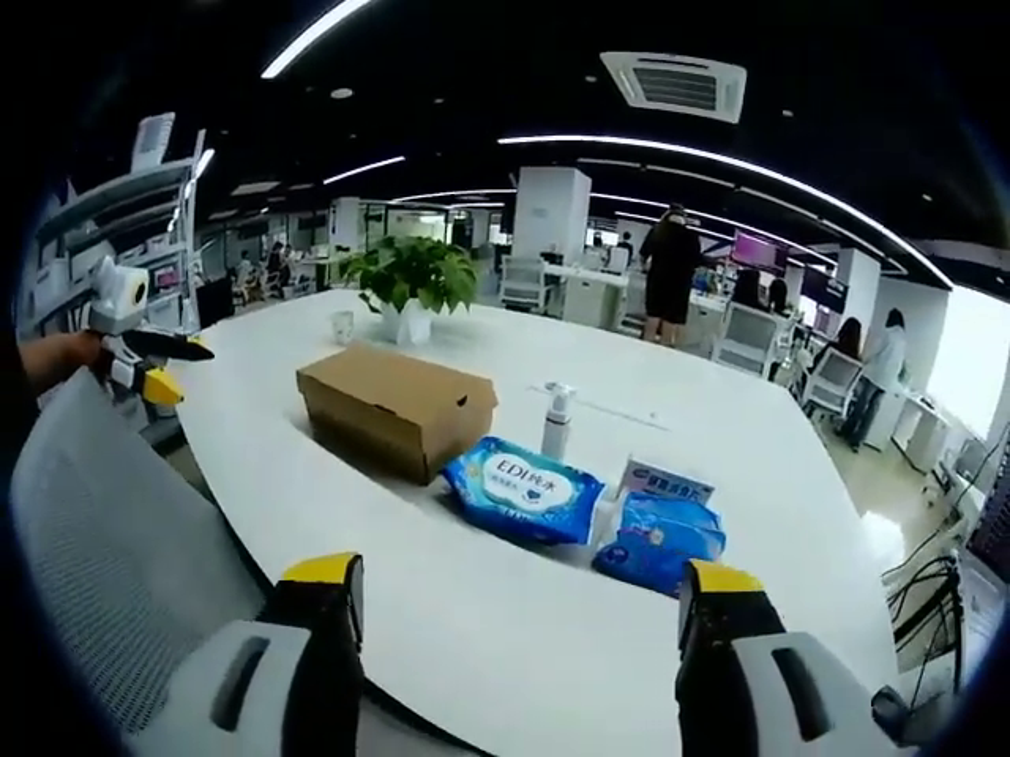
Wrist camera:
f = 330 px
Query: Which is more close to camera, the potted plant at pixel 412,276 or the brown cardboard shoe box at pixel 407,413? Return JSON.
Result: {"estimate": "brown cardboard shoe box"}
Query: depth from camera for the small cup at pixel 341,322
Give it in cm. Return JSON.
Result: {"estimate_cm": 83.3}
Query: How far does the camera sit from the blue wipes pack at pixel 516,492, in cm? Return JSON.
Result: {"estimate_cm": 36.4}
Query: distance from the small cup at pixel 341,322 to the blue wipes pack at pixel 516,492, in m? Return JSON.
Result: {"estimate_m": 0.764}
